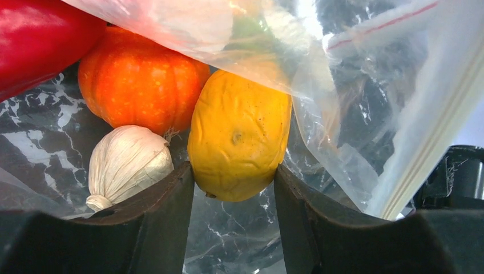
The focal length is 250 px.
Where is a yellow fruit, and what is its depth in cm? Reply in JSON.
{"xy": [240, 143], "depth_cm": 12.0}
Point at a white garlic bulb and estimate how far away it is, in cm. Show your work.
Location: (128, 162)
Endpoints: (88, 181), (165, 139)
Size in pixels = sqrt((165 - 88)^2 + (181 - 139)^2) = 88 px
Physical size ≈ 4.7 cm
Distance from the camera = focal length * physical size / size in pixels = 250 * 4.7 / 88 = 13.4 cm
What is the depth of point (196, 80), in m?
0.157
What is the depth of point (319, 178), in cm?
30.9
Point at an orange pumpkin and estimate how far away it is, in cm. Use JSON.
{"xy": [140, 83], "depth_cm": 14.0}
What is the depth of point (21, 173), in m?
0.160
